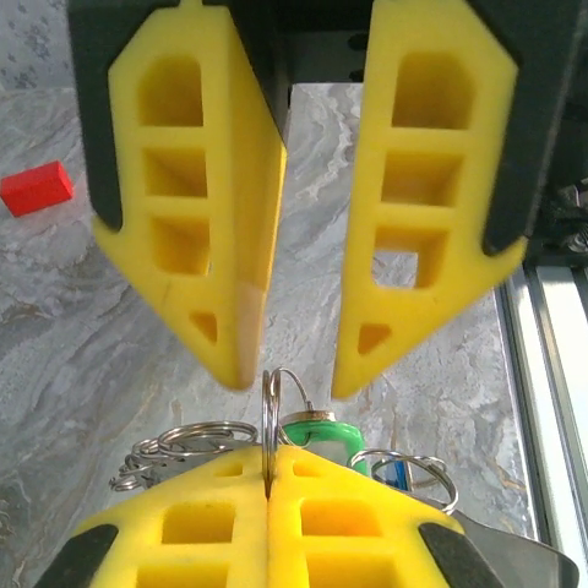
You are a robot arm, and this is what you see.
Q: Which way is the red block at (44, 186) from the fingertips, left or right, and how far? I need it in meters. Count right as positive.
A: -0.212
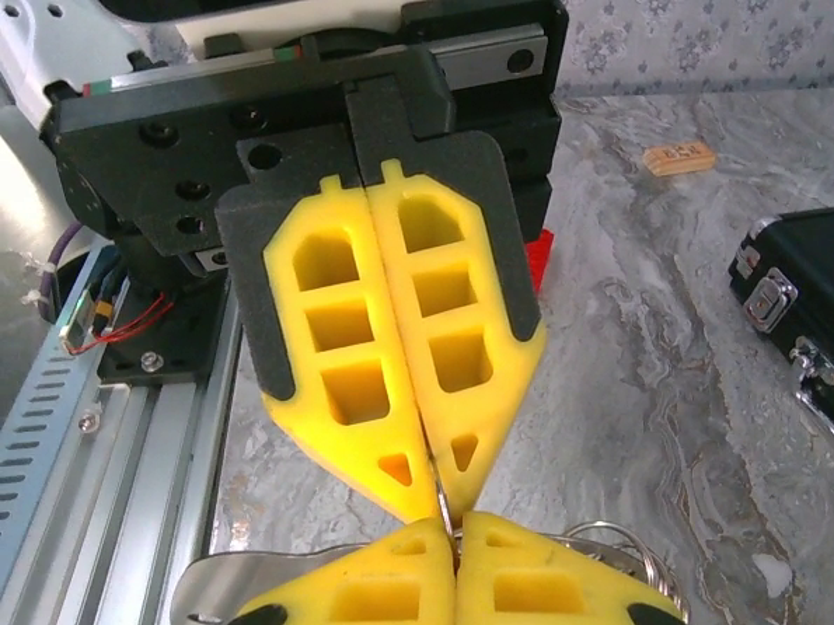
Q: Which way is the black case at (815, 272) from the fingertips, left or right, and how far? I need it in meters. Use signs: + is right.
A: 0.226
